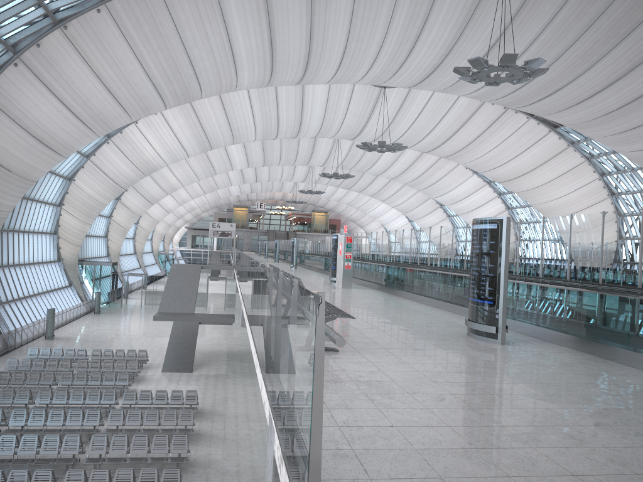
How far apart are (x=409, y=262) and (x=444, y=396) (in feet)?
52.0

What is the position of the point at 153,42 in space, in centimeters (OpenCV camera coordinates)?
(-783, -923, 2594)

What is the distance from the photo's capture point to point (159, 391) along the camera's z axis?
66.2 ft

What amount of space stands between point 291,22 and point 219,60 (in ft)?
14.0

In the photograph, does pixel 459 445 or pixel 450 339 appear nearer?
pixel 459 445

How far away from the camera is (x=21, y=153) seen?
90.4 ft

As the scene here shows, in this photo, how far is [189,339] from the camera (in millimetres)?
29839

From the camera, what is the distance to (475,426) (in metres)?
4.15

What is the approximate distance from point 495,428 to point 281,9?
25.5m

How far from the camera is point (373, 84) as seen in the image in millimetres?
36464

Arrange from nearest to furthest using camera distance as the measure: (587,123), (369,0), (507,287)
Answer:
(507,287), (369,0), (587,123)

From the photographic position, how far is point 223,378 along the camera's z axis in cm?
2607

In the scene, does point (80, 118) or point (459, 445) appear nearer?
point (459, 445)

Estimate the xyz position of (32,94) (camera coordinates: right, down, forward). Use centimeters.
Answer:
(-1322, -672, 2552)

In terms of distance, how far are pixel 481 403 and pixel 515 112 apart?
4499cm

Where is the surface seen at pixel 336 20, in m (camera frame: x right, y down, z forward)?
(0.72, -10.82, 27.30)

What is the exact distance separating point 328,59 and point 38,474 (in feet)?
80.0

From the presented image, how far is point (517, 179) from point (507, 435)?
52.4m

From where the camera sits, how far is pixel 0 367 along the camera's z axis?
25.9 m

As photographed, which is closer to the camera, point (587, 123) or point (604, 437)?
point (604, 437)

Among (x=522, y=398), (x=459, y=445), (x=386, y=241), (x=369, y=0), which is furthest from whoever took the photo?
(x=369, y=0)

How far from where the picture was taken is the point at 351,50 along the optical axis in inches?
1171

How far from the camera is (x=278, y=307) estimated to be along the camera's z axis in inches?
166
